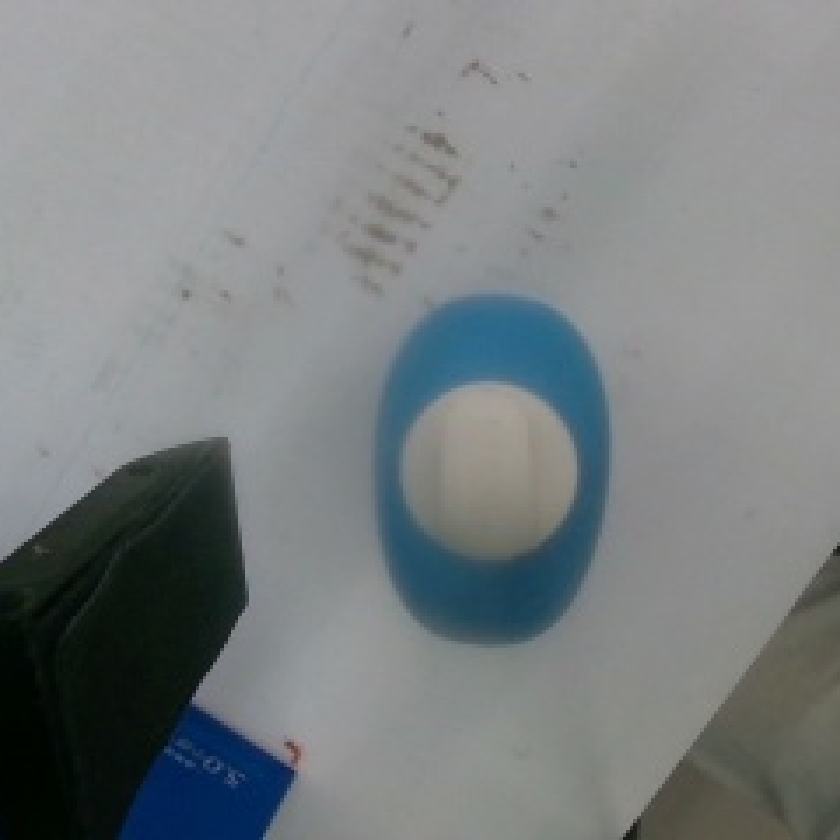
The white cap is roughly 0.031 m across.
The depth of the white cap is 0.131 m.
